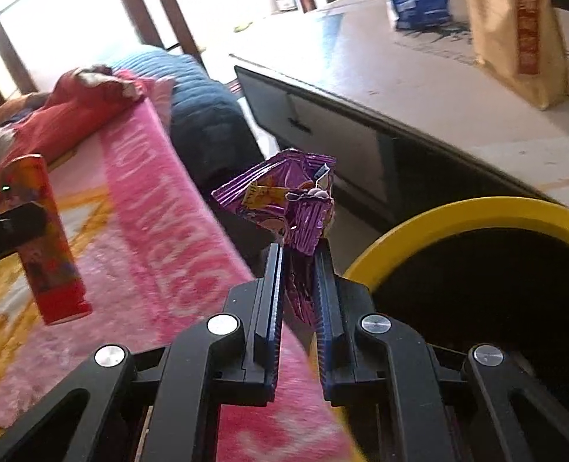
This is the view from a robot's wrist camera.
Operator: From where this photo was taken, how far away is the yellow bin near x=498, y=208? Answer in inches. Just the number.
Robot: 10.8
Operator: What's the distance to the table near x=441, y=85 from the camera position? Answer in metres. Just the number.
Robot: 0.547
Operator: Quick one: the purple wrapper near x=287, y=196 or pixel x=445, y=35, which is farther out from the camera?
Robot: pixel x=445, y=35
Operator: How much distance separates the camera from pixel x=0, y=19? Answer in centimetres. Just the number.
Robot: 101.1
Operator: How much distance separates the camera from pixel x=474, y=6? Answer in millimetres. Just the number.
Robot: 457
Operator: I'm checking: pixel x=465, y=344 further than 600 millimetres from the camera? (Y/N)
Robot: N
